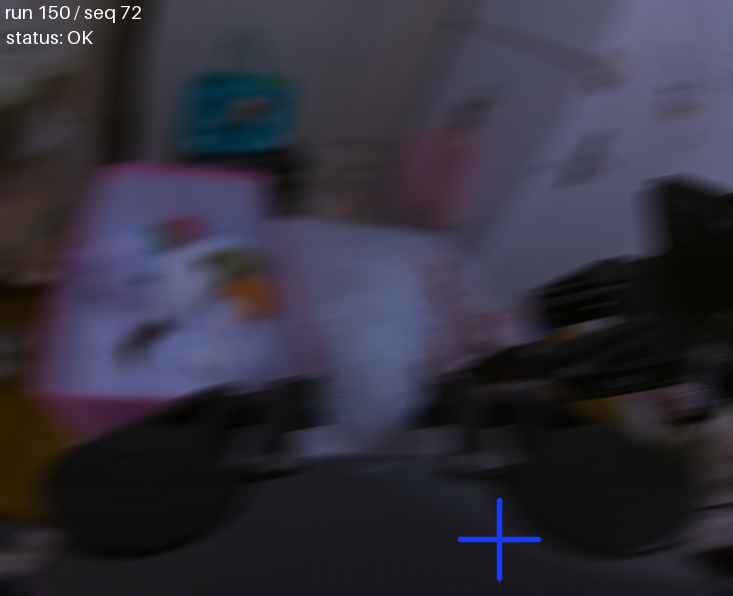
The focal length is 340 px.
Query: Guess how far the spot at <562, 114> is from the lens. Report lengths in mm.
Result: Approximately 766 millimeters
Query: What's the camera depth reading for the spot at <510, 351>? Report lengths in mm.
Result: Approximately 179 millimeters
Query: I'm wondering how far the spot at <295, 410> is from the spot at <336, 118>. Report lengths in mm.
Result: Approximately 1278 millimeters
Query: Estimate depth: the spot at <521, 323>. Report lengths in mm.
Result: Approximately 188 millimeters
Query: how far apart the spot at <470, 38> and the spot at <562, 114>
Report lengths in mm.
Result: Approximately 534 millimeters
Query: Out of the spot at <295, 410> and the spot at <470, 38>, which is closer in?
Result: The spot at <295, 410>
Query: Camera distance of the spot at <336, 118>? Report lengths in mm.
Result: Approximately 1176 millimeters
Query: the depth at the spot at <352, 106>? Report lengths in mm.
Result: Approximately 1168 millimeters
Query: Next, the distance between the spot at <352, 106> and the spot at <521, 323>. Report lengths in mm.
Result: Approximately 1209 millimeters
